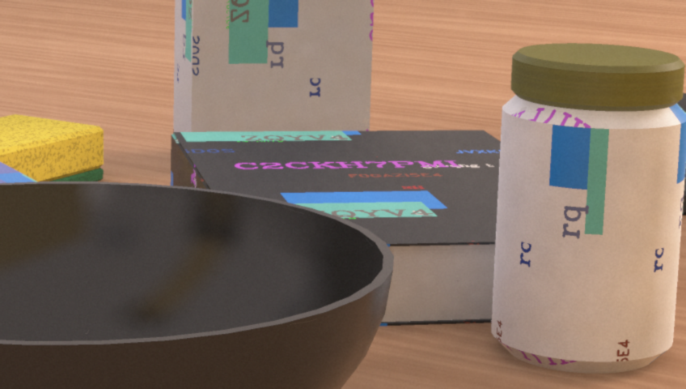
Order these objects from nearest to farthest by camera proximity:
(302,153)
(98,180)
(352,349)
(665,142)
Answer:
(352,349)
(665,142)
(302,153)
(98,180)

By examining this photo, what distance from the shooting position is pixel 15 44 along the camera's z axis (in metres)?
1.365

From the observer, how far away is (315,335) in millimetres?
478

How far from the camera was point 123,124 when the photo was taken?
1.068 metres

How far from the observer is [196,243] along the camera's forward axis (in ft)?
2.017

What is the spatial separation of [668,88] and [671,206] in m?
0.040

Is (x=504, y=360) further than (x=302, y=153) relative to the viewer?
No

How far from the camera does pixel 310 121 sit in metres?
0.943

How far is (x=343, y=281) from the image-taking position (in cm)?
57.1

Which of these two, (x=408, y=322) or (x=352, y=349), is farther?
(x=408, y=322)

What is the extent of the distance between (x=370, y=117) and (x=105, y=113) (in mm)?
156

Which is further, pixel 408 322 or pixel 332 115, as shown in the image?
pixel 332 115

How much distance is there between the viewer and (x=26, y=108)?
111.0 centimetres

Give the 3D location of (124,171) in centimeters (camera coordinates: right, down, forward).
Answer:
(-10.9, -1.2, 94.2)

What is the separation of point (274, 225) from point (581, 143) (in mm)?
105

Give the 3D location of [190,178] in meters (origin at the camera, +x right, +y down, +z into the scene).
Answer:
(-0.066, -0.007, 0.816)

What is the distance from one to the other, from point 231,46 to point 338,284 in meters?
0.370

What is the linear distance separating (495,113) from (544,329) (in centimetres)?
51.6

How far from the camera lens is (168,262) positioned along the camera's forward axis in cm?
61.6

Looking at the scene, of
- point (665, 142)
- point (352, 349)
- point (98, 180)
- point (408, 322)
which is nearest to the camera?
point (352, 349)

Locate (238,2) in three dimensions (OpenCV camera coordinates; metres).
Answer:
(-0.051, -0.094, 0.922)

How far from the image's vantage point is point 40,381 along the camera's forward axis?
17.58 inches

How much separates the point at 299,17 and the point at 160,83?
0.991ft
